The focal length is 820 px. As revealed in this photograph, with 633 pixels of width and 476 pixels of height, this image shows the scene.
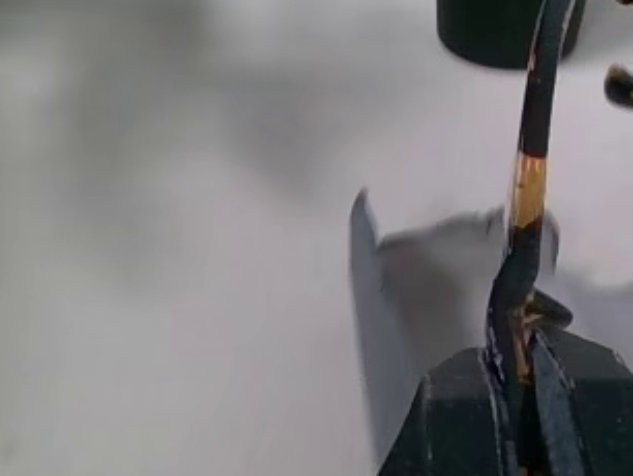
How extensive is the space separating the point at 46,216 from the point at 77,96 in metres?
0.075

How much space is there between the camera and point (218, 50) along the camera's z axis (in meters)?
0.359

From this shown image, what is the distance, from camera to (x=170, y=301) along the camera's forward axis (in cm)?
24.3

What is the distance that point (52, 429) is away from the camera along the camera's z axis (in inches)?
8.28

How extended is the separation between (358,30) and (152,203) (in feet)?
0.455

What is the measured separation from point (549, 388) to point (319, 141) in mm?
233

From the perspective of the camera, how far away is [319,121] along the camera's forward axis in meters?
0.314

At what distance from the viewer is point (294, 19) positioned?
0.377m

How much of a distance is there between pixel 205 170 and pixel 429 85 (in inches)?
3.83

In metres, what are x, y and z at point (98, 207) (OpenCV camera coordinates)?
(-0.070, -0.009, 0.282)

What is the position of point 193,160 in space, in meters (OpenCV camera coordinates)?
(-0.042, -0.026, 0.299)

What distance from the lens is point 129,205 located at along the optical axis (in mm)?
281

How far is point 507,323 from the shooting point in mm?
93

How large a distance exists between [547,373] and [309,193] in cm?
20.3

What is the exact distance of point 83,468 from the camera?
19.9 centimetres

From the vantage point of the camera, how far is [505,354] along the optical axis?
89 mm

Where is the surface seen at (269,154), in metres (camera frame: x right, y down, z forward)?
(-0.016, -0.029, 0.299)
